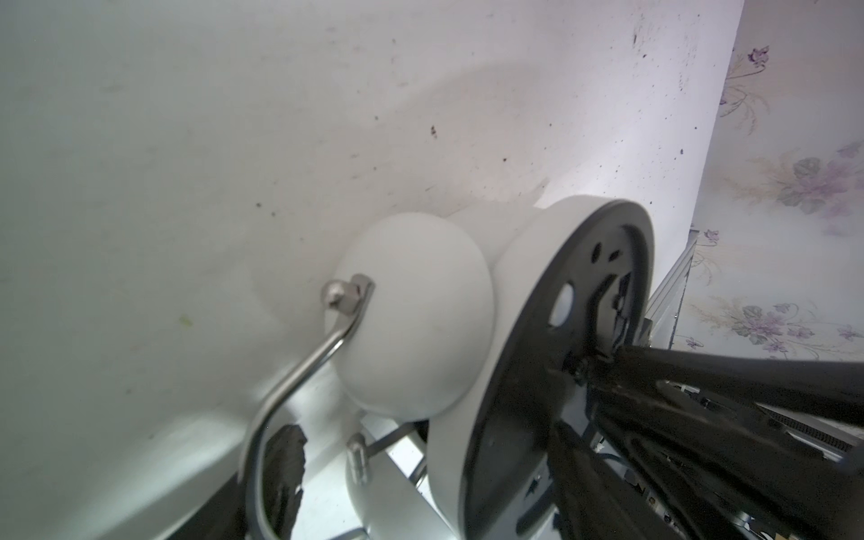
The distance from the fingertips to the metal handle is 2.0 in.
